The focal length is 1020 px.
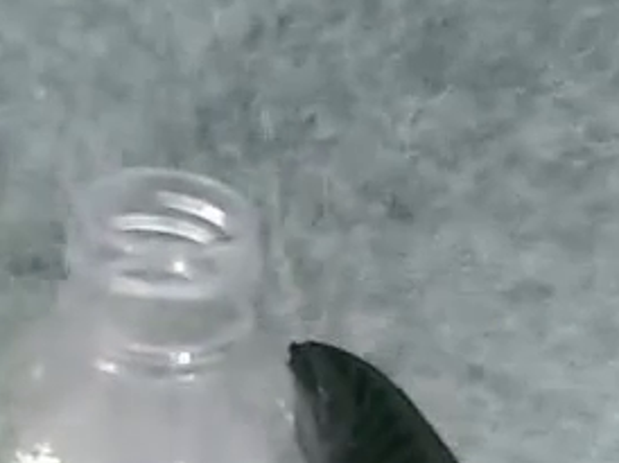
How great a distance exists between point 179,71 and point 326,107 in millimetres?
22

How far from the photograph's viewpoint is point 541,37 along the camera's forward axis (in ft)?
0.491

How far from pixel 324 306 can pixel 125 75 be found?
0.160ft

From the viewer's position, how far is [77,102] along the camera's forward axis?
143 mm

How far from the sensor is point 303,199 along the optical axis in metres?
0.155

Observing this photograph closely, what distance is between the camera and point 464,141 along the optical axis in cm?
15.5

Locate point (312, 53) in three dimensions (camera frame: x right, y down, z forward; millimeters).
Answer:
(0, -25, 145)

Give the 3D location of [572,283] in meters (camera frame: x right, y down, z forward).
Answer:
(0.041, 0.008, 0.168)

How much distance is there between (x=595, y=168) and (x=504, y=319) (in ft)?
0.091

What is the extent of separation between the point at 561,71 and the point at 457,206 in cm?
2.5

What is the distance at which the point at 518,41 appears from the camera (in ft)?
0.491

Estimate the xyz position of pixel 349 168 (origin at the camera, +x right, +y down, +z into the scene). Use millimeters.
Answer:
(6, -9, 154)

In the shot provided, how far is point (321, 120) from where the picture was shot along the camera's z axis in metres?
0.150

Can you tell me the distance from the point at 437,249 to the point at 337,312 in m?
0.018

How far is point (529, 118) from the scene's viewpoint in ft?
0.508

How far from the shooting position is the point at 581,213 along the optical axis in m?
0.163

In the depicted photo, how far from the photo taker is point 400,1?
0.144 m
